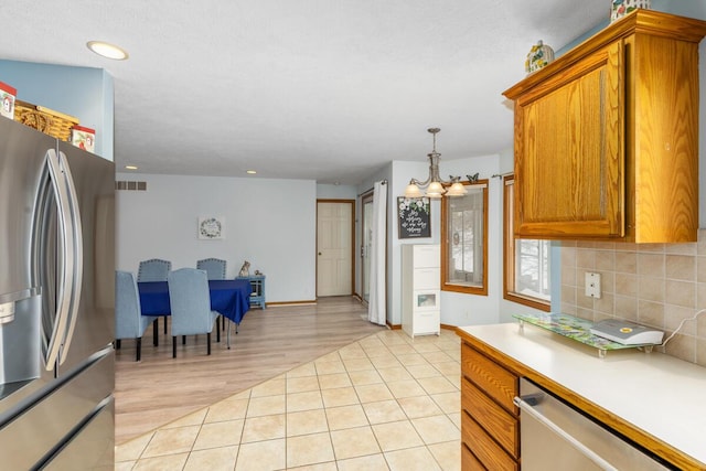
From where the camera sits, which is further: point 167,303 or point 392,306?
point 392,306

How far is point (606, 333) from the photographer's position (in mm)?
1338

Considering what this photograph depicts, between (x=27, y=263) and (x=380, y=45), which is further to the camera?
(x=380, y=45)

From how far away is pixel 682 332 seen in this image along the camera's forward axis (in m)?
1.24

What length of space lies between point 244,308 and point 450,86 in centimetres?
340

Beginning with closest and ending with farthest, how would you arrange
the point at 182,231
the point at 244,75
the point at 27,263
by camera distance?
1. the point at 27,263
2. the point at 244,75
3. the point at 182,231

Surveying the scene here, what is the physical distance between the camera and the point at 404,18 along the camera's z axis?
5.11 ft

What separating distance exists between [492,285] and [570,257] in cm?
282

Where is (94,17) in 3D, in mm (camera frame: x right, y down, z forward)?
(-1192, -1006, 1554)

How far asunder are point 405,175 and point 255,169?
7.95ft

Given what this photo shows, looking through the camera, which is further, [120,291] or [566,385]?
[120,291]

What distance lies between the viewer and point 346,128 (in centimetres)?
329

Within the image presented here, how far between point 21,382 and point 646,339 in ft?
7.21

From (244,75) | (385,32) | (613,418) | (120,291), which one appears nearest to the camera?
(613,418)

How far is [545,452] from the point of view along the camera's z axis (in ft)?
3.77

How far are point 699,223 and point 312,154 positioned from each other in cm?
380

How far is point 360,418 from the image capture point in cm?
258

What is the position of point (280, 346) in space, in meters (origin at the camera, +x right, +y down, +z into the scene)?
(-0.90, 1.39, 4.21)

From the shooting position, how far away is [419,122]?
3117 millimetres

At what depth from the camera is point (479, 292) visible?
4559 millimetres

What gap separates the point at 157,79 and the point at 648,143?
2.65 m

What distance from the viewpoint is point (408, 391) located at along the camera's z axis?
119 inches

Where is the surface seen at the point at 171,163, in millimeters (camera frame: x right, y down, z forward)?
(-2715, -1073, 5047)
